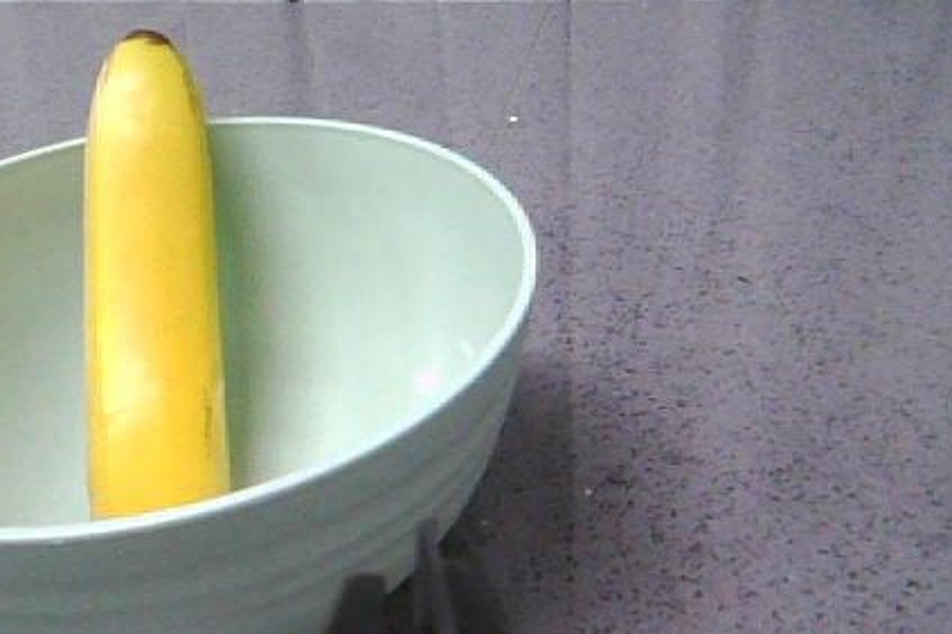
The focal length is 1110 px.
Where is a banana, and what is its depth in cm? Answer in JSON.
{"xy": [154, 309], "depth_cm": 31.6}
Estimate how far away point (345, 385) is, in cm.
37.1
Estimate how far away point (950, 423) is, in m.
0.359
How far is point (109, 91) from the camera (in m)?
0.336
